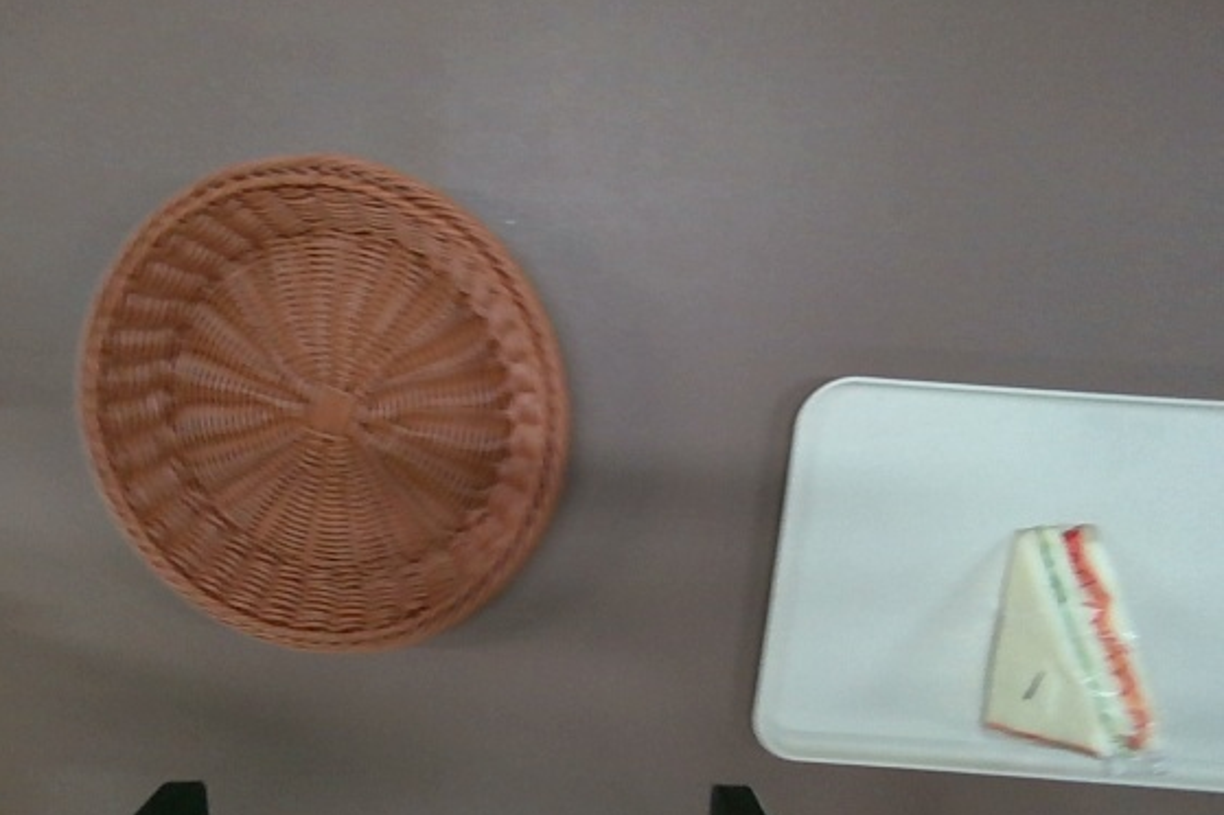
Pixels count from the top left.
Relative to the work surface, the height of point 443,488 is 16 mm.
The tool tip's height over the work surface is 403 mm.
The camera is 547 mm above the work surface.
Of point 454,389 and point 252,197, point 252,197 is higher.
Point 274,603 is 38 mm above the work surface.
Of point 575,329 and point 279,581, point 279,581 is higher.
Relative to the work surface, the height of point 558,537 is 0 mm.
